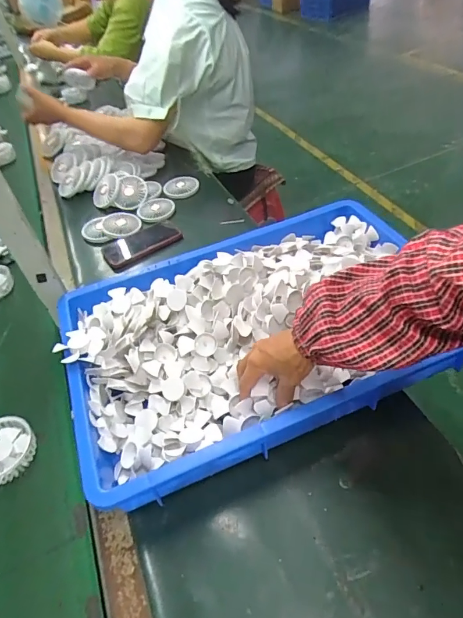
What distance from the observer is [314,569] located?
1.477ft

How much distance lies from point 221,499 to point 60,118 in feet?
3.19

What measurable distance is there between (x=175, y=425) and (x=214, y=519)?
0.398 ft

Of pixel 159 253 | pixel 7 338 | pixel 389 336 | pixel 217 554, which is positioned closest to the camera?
pixel 389 336

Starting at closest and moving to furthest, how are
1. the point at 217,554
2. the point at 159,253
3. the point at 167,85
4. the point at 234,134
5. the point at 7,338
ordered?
the point at 217,554 < the point at 7,338 < the point at 159,253 < the point at 167,85 < the point at 234,134

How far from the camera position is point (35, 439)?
57.8 cm

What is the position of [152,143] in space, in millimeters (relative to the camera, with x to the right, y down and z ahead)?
(-190, -397, 1012)

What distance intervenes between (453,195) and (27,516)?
2.15m

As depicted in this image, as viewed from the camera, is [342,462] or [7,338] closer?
[342,462]

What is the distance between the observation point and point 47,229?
95.2 centimetres

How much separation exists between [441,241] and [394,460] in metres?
0.29

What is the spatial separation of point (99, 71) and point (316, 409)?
1.26m

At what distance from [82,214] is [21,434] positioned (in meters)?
0.58

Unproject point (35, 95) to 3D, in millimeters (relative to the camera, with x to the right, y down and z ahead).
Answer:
(-481, -524, 1035)

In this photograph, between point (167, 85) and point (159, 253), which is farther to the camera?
point (167, 85)

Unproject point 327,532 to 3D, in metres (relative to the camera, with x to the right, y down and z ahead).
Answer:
(0.108, 0.252, 0.475)

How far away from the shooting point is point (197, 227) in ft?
3.06

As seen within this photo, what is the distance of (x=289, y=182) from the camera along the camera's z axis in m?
2.19

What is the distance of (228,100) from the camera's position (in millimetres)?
1143

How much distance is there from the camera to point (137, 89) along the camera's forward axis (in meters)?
1.00

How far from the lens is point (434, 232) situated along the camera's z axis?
37.8 cm

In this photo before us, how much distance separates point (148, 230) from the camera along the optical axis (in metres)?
0.92
